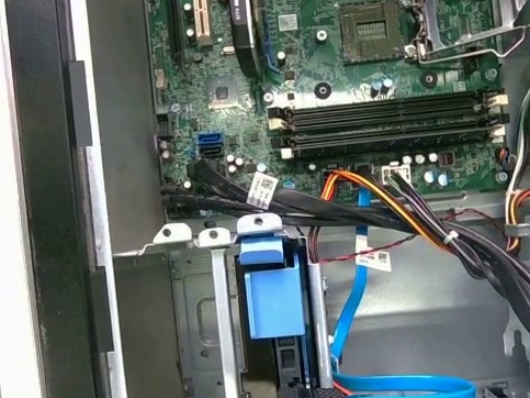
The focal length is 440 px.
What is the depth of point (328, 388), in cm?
16.6
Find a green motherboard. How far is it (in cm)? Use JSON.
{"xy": [331, 32], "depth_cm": 30.6}
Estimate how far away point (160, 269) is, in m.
0.30
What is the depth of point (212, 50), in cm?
30.7
